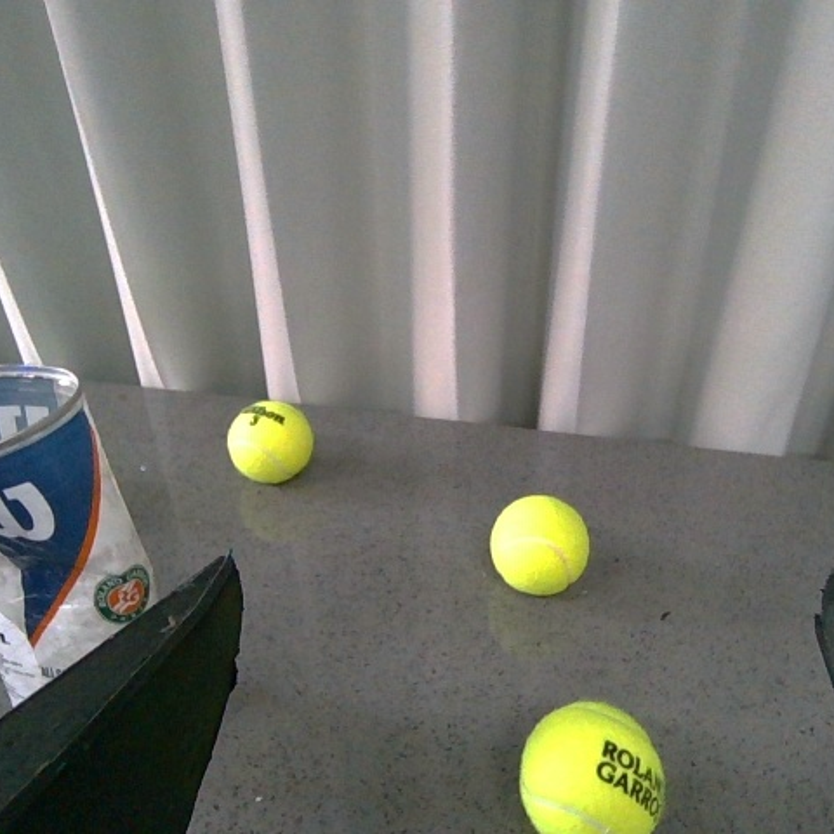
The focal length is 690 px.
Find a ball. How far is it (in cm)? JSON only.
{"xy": [591, 768], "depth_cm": 29.9}
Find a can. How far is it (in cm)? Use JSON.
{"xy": [13, 487], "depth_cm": 26.4}
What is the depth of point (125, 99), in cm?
57.8
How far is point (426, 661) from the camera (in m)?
0.44
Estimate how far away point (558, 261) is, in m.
0.61
